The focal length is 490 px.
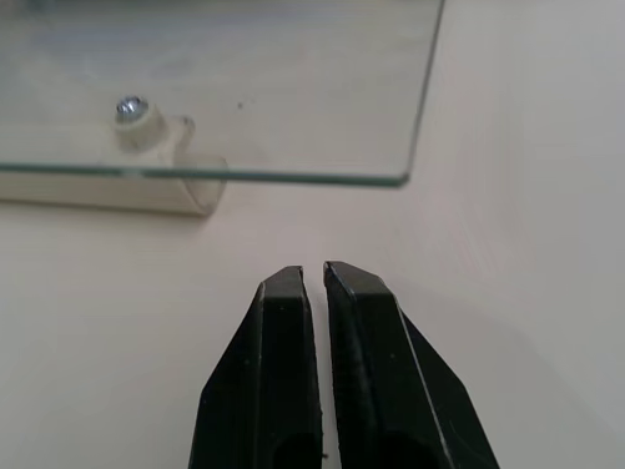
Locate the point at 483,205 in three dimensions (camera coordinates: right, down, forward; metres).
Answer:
(0.041, -0.007, 0.120)

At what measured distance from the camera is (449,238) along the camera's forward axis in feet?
0.381

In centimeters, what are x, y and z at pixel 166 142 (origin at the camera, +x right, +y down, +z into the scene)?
(-3.9, -2.4, 13.1)

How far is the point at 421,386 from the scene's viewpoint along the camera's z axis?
0.064 metres

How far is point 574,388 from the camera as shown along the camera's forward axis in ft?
0.312

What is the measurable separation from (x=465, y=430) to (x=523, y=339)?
44mm

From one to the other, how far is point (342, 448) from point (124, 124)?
0.318 feet

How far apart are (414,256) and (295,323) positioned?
0.167ft

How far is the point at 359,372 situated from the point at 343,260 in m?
0.051

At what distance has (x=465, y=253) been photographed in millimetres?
113

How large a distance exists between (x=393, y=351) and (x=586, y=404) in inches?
2.00

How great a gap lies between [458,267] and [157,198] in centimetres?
7.9

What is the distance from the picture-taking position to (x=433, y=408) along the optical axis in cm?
6.2

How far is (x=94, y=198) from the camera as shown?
5.43 inches

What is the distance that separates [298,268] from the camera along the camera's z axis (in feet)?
0.312

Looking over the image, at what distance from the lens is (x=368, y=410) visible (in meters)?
0.063

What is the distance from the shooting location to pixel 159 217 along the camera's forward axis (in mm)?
137

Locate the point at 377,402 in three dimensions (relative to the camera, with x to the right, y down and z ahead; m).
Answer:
(0.008, 0.021, 0.062)
